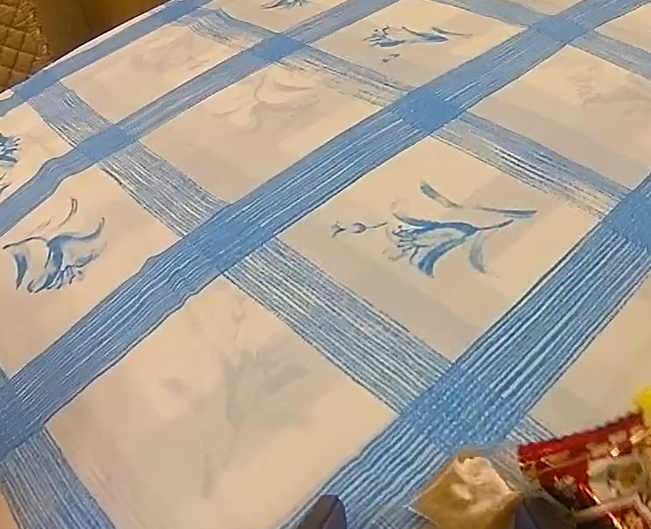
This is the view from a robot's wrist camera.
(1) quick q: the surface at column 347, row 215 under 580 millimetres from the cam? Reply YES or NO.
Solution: YES
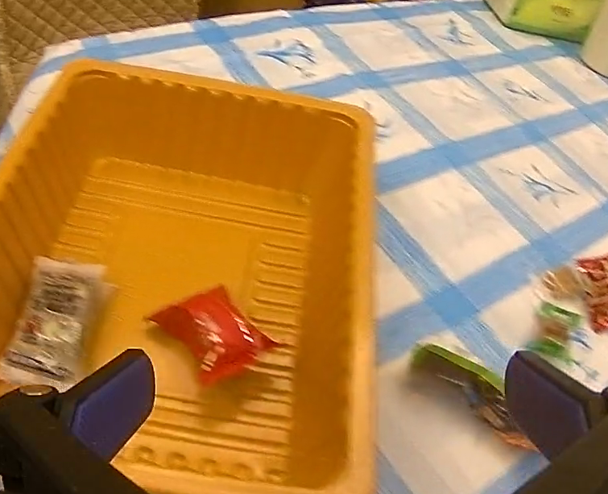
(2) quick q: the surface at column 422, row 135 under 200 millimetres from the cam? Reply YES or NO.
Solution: NO
